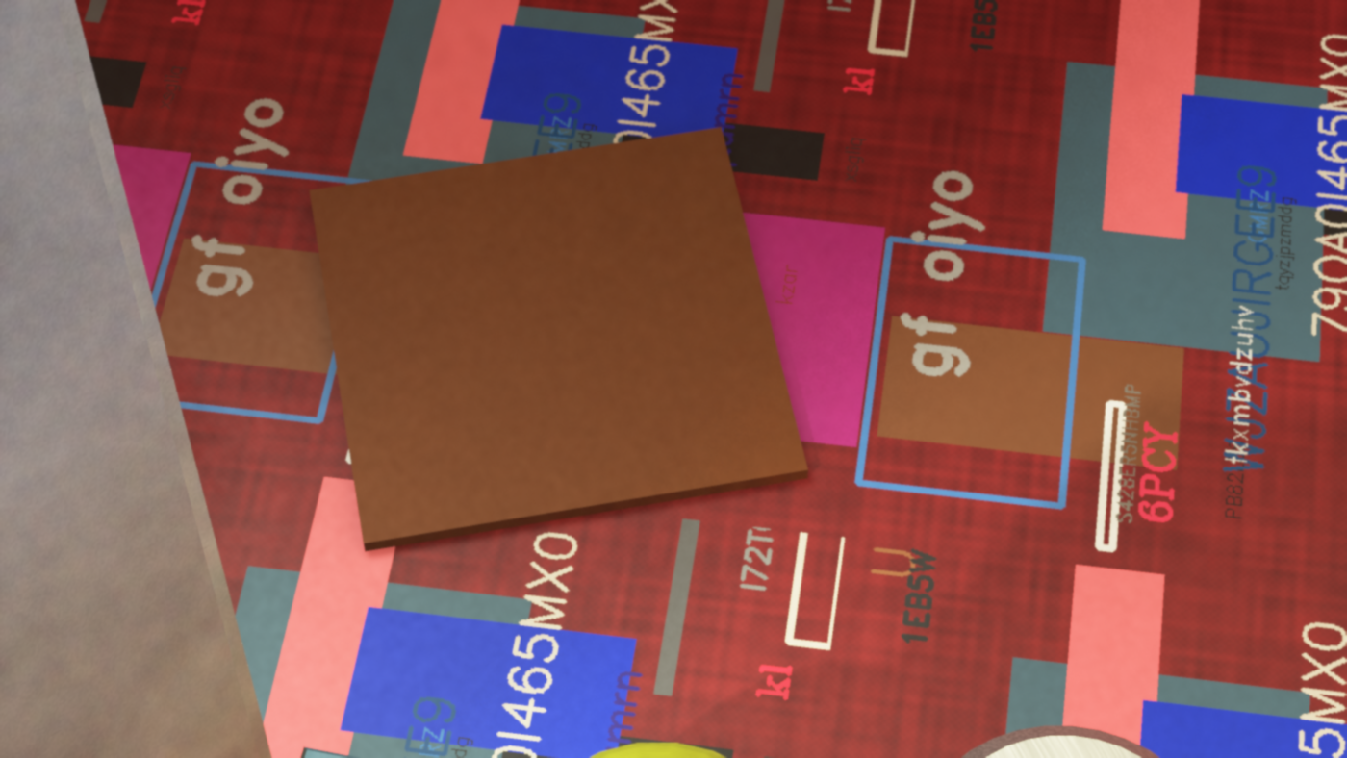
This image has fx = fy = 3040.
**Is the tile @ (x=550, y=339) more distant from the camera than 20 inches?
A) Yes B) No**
A

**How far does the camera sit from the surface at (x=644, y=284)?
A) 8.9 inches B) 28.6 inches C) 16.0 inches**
B

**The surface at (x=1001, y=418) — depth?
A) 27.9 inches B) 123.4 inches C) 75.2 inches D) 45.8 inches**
A

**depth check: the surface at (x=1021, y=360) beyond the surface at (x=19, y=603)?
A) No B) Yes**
B

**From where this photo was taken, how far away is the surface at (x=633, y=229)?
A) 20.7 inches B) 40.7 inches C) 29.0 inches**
C

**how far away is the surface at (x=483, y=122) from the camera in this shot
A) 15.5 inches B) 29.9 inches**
B

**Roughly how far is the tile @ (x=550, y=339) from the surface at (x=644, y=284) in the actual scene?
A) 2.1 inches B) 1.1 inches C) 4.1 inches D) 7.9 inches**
B

